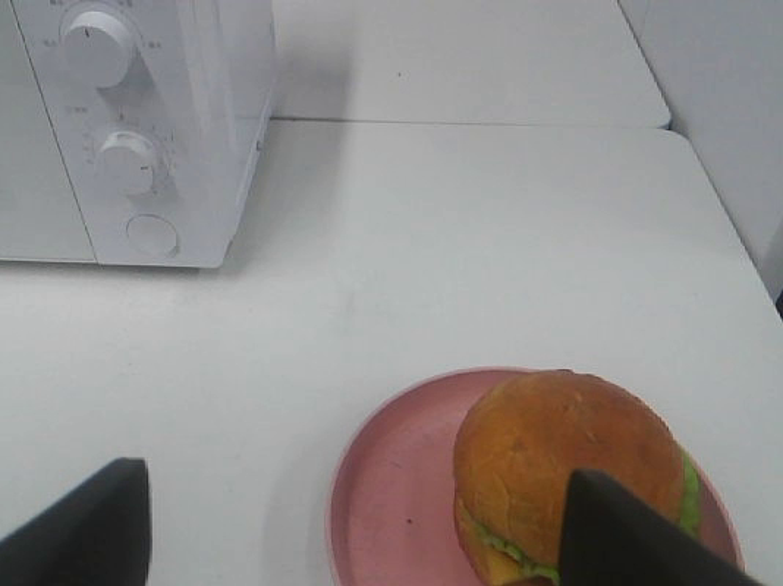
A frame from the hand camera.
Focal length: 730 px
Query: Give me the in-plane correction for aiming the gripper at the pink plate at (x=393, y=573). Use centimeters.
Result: right 1.9, down 18.1
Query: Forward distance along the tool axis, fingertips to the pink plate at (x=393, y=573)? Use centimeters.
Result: 20.5
